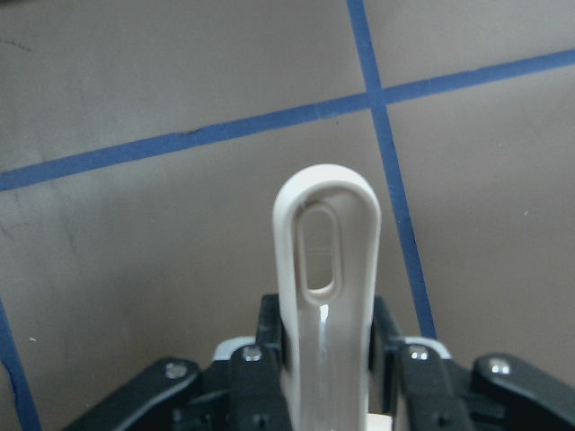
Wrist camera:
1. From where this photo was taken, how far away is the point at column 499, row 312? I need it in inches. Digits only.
10.6
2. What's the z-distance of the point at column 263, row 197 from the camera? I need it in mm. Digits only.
245
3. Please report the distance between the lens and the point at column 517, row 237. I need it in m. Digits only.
0.268
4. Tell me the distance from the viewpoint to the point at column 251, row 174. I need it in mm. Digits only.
243
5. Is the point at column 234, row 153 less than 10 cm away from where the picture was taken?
no
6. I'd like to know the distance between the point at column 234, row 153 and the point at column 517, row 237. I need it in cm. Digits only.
18.6
